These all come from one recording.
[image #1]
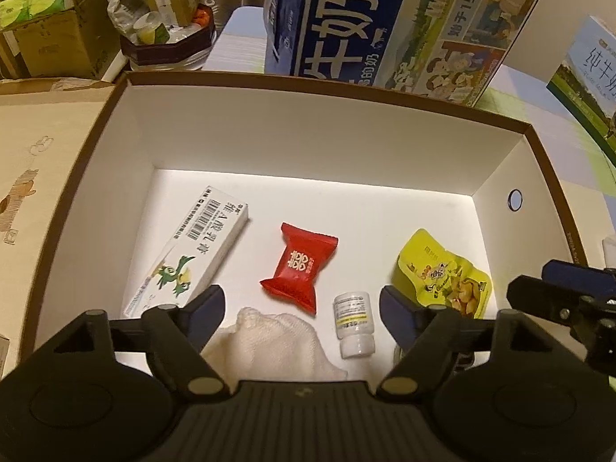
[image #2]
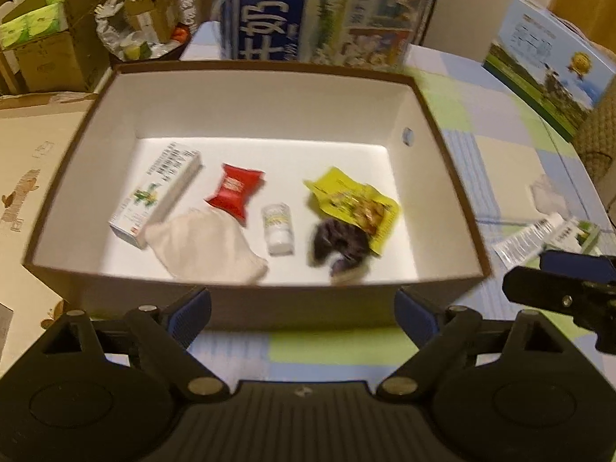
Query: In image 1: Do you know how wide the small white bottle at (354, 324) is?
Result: 29 millimetres.
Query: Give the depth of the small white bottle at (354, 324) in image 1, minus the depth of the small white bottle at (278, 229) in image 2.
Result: -89 millimetres.
